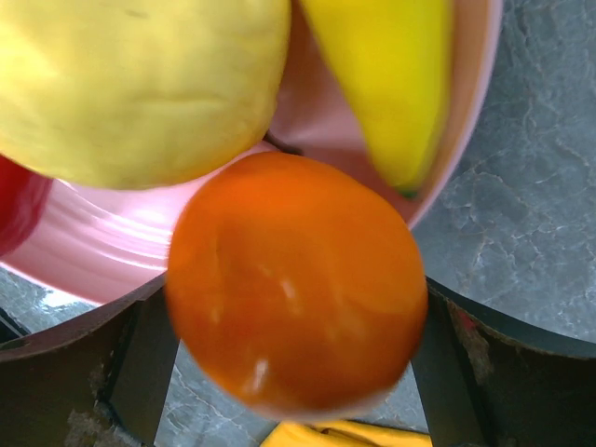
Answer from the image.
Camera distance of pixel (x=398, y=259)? 10.0 centimeters
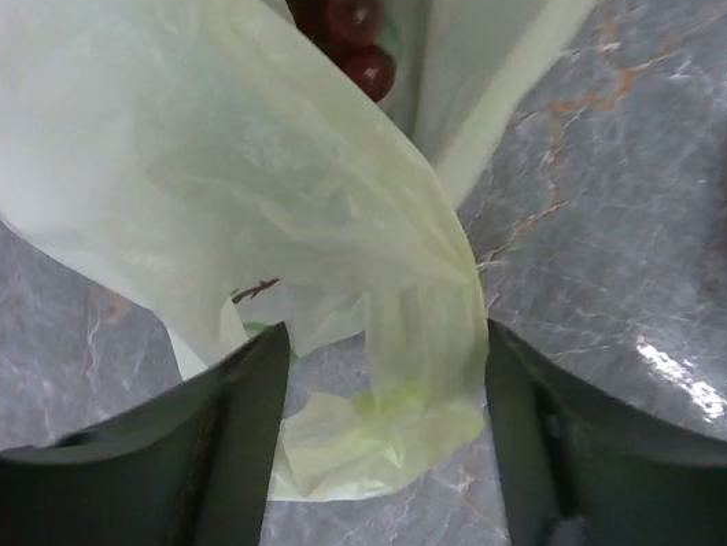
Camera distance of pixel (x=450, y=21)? 19.8 centimeters
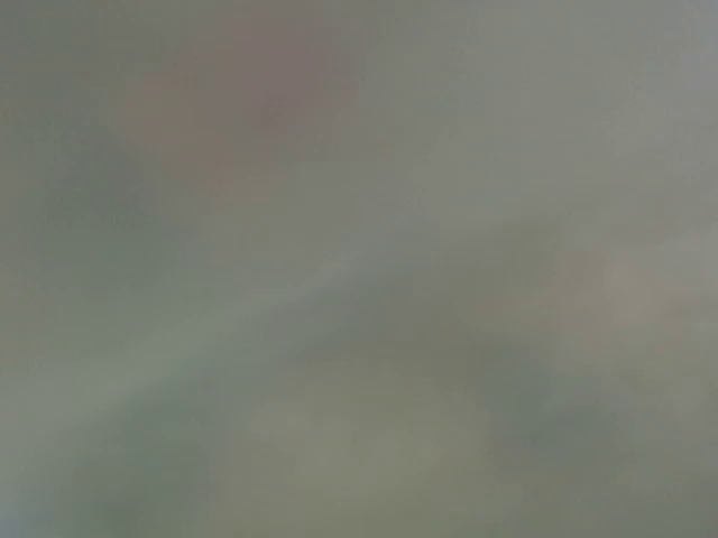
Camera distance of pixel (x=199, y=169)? 4.9 centimeters
